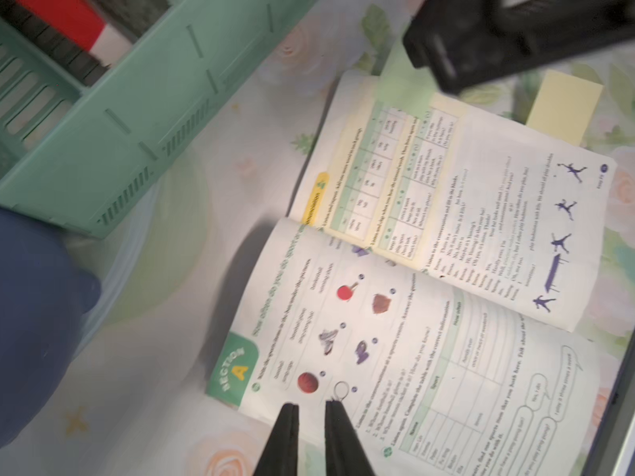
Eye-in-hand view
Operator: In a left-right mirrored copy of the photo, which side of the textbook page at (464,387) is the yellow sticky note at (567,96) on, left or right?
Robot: left
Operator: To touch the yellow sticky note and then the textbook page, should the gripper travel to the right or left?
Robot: left
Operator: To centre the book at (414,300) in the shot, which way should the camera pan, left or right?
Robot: right
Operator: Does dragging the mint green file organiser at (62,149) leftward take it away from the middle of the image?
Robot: yes
